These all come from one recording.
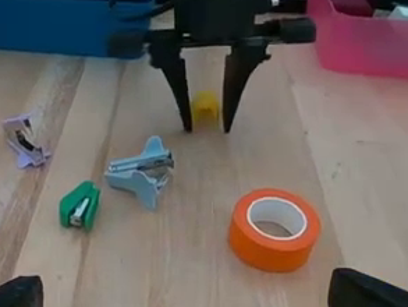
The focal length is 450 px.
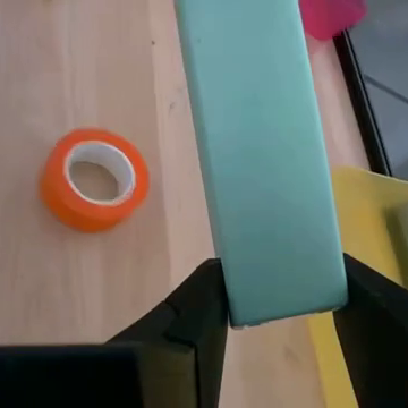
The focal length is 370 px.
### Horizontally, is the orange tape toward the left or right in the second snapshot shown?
left

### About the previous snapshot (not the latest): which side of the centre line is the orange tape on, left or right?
right

